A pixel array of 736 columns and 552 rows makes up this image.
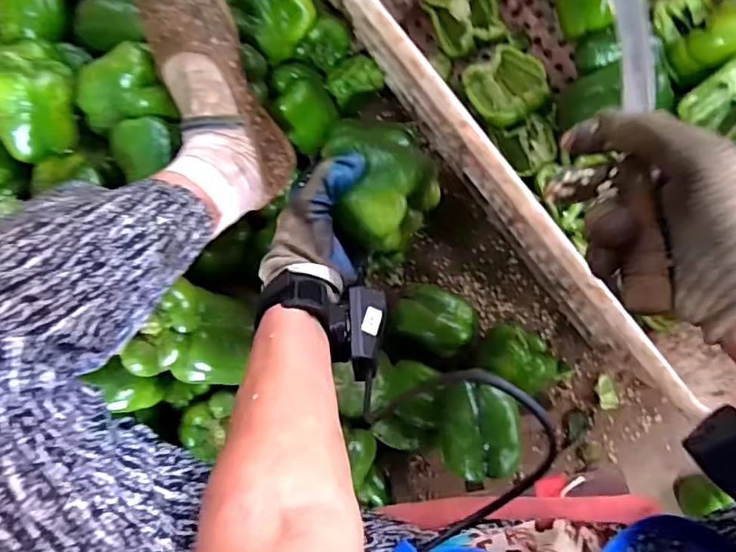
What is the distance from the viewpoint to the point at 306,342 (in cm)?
40.6

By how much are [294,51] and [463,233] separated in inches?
11.42

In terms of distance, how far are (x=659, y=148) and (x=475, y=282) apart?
44.6cm

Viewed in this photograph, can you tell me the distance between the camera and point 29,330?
342 millimetres

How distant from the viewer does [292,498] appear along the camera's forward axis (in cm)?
29.8

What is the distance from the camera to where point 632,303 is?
295 millimetres

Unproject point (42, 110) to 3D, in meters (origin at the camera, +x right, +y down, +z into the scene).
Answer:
(-0.303, -0.155, 0.550)

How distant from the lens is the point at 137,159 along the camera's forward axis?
0.557 m

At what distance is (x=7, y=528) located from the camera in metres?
0.257

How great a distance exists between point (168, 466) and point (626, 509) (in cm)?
29.9

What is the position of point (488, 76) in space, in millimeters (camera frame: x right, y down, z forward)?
(142, -233, 670)

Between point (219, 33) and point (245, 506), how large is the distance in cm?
39.8

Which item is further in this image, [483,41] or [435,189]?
[483,41]

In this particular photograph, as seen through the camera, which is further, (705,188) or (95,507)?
(95,507)

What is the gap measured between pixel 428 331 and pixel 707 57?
1.305 feet

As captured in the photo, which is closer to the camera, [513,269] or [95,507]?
[95,507]

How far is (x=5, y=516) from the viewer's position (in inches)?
10.30

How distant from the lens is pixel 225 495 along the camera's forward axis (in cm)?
29.7

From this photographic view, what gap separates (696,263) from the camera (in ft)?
0.870

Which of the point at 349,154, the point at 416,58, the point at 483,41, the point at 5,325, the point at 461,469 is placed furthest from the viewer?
the point at 483,41

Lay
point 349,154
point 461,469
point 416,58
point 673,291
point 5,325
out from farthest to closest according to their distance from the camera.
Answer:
point 461,469 → point 349,154 → point 416,58 → point 5,325 → point 673,291

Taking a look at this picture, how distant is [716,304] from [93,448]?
32.1 cm

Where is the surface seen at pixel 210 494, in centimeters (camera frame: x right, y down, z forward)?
(-8.1, 11.1, 30.7)
